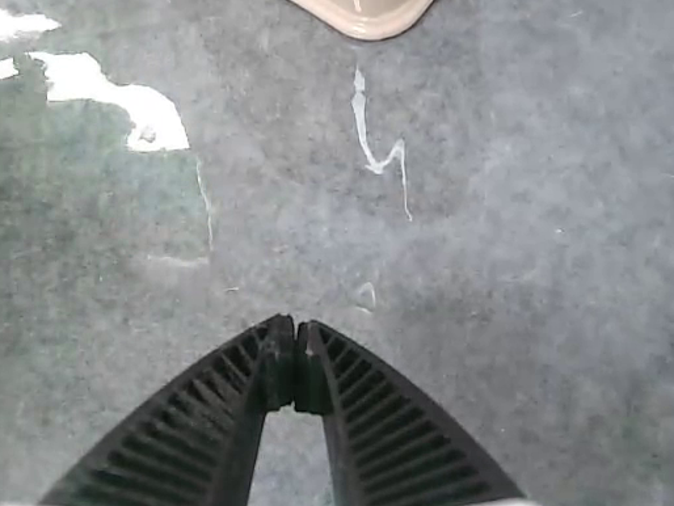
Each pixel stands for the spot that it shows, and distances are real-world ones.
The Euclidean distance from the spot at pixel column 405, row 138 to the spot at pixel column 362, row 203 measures 2.6 cm.
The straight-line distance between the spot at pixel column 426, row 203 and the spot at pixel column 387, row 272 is 2.5 cm.
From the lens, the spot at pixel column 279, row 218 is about 18.8 cm away.
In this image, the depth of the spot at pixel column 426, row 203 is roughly 18.2 cm.
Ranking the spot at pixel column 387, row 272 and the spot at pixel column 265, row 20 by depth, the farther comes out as the spot at pixel column 265, row 20.
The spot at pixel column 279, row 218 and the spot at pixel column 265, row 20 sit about 7.6 cm from each other.
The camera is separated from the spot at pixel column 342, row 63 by 20.1 cm.
